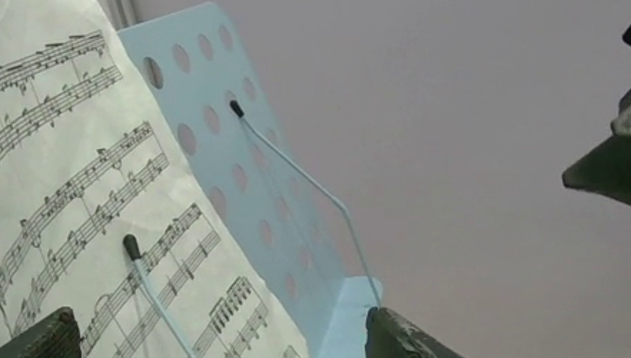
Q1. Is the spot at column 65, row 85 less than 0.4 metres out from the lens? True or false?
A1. true

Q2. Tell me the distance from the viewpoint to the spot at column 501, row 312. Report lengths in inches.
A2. 37.6 inches

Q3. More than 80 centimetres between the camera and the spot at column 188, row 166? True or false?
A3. false

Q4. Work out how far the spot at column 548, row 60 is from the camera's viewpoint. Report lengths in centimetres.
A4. 82.6 centimetres

